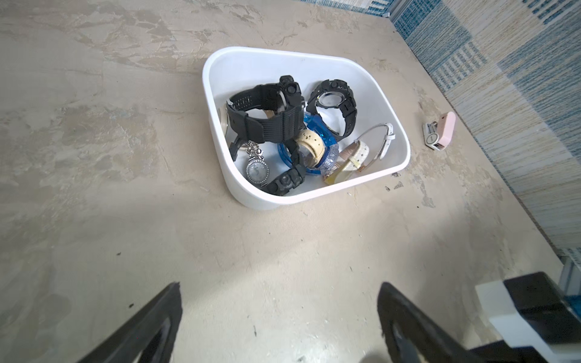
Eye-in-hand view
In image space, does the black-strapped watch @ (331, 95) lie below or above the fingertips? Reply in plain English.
The black-strapped watch @ (331, 95) appears above the fingertips in the picture.
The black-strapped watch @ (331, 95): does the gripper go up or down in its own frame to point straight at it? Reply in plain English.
In the gripper frame, the vertical direction toward the black-strapped watch @ (331, 95) is up.
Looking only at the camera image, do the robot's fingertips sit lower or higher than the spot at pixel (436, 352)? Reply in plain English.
The robot's fingertips are higher in the camera image.
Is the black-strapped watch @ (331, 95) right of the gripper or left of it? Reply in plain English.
The black-strapped watch @ (331, 95) is positioned to the gripper's right.
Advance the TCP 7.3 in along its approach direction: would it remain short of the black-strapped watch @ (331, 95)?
yes
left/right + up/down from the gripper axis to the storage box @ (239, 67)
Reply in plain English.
In the tool frame, pointing the fingers straight at the storage box @ (239, 67) calls for a shift of 45 mm to the left and 87 mm up.
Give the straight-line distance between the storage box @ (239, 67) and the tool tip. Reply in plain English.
From the end effector fingertips to the storage box @ (239, 67) it is 213 mm.
